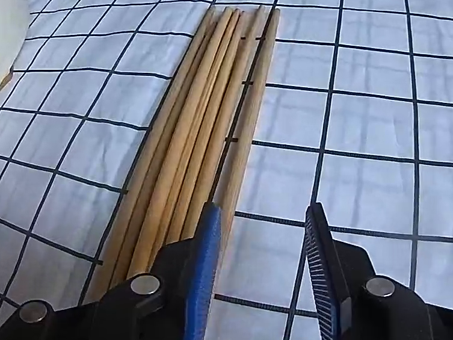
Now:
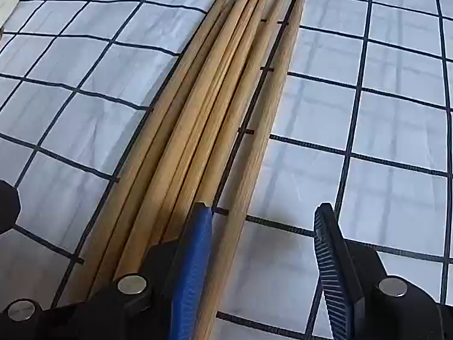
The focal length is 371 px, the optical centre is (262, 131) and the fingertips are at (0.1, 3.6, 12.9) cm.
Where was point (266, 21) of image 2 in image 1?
[245, 39]
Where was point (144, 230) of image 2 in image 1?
[150, 233]
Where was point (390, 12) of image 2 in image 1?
[359, 15]
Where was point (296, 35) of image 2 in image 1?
[272, 48]
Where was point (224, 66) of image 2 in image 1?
[210, 84]
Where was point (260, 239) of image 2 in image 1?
[248, 230]
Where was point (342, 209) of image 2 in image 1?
[318, 199]
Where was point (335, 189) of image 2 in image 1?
[311, 182]
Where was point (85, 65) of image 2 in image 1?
[90, 95]
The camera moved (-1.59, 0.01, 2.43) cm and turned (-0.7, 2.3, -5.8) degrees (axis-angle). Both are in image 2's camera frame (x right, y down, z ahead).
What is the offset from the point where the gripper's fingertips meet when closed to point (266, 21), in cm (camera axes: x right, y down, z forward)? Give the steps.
Match in image 1: (245, 39)
Lens distortion: small
Without the rotation = (245, 39) rotated by (0.7, -2.3, 5.8) degrees = (240, 32)
Disparity in x = 240 - 266 = -26 px
Pixels from centre = 240 - 262 = -22 px
Depth = (focal length × move right - pixels from centre × move ahead) / disparity = (371 × (-1.59) - (-22) × 2.43) / (-26) = (-589.89 - (-53.46)) / (-26) = -536.43 / (-26) = 20.6 cm
Right of the camera ≈ 0.2 cm
Down from the camera ≈ -6.3 cm
From the fingertips = (right, down, depth) - fingertips = (0.2, -6.3, 20.6) - (0.1, 3.6, 12.9) = (0.1, -9.9, 7.7) cm
Would closing now pinch that exact spot? no
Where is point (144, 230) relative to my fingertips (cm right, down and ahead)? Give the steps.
Match in image 1: (150, 233)
Lens distortion: large, but it mostly cancels out here
Without the rotation = (150, 233) rotated by (0.7, -2.3, 5.8) degrees = (124, 217)
Disparity in x = 124 - 144 = -20 px
Pixels from centre = 124 - 262 = -138 px
Depth = (focal length × move right - pixels from centre × move ahead) / disparity = (371 × (-1.59) - (-138) × 2.43) / (-20) = (-589.89 - (-335.34)) / (-20) = -254.55 / (-20) = 12.7 cm
Right of the camera ≈ -4.3 cm
Down from the camera ≈ 3.6 cm
From the fingertips = (right, down, depth) - fingertips = (-4.3, 3.6, 12.7) - (0.1, 3.6, 12.9) = (-4.4, 0.0, -0.2) cm
Would closing now pinch that exact spot? maybe
